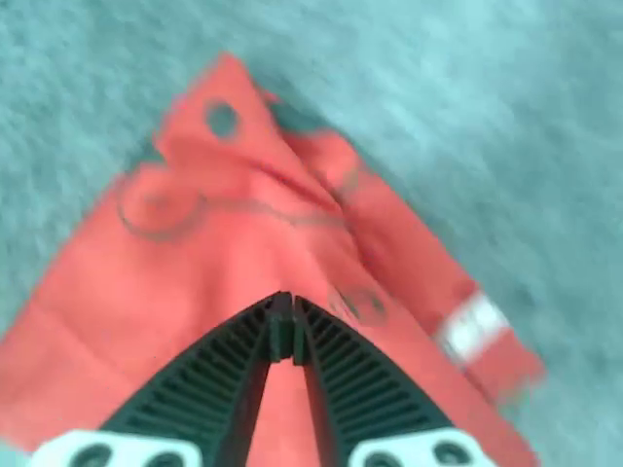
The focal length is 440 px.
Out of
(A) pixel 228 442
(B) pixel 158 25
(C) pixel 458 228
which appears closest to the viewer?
(A) pixel 228 442

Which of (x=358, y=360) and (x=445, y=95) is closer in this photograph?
(x=358, y=360)

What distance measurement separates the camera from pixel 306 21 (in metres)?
0.14

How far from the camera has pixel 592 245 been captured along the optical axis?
0.17 m

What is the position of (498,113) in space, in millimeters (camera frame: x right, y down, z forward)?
(61, -41, 151)

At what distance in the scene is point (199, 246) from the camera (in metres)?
0.15

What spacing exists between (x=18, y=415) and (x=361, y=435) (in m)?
0.13

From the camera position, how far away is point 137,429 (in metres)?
0.08

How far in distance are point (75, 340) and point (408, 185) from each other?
0.416 feet

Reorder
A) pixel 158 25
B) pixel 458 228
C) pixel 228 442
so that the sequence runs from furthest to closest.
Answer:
pixel 458 228 → pixel 158 25 → pixel 228 442

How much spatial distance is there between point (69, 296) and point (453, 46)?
15.1cm

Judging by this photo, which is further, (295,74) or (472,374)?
(472,374)

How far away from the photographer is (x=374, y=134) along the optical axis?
15.1cm

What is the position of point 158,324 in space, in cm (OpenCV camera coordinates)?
(-5.5, 3.1, 14.8)

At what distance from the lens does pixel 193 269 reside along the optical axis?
0.15 m

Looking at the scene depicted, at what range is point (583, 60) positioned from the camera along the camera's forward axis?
0.478 feet

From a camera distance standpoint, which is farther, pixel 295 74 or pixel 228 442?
pixel 295 74

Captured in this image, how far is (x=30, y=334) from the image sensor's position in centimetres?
14.9

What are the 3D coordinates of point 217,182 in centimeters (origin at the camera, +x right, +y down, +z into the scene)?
(-3.3, -1.7, 14.2)

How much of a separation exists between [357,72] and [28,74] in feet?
0.34

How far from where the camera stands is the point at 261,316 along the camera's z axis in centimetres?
12.3

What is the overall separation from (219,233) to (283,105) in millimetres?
48

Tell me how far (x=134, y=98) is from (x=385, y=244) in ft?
0.32
